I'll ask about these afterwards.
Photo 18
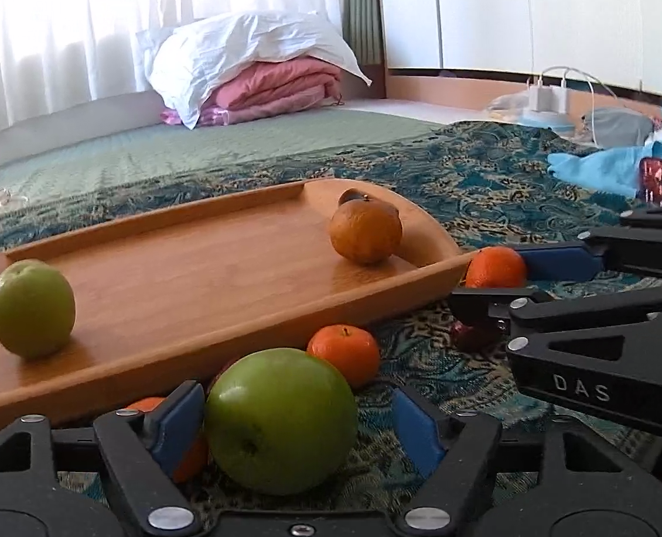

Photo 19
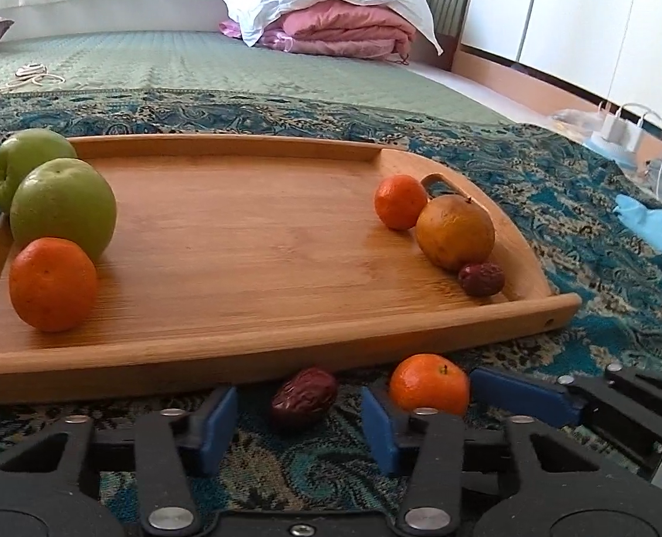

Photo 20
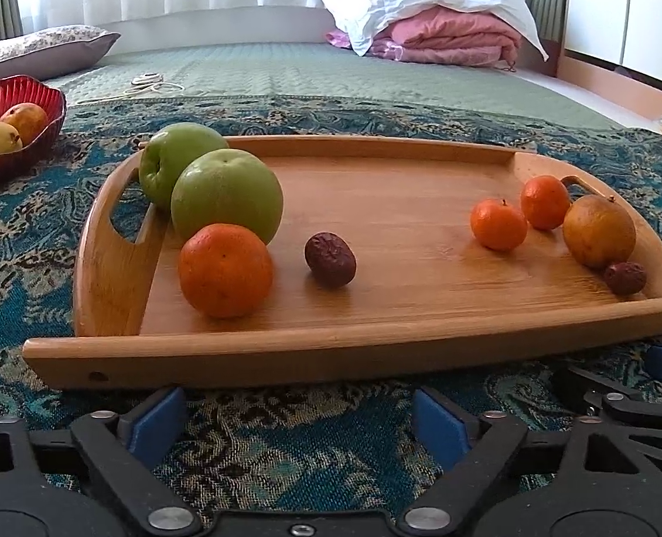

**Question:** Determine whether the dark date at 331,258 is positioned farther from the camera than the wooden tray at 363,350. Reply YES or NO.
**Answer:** YES.

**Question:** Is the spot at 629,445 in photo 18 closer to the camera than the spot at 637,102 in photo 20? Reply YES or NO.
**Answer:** YES.

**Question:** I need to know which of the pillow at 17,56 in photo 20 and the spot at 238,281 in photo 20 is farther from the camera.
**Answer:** The pillow at 17,56 in photo 20.

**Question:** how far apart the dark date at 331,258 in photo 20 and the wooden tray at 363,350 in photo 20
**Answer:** 60 mm.

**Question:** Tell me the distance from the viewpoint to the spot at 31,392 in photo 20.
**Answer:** 147 mm.

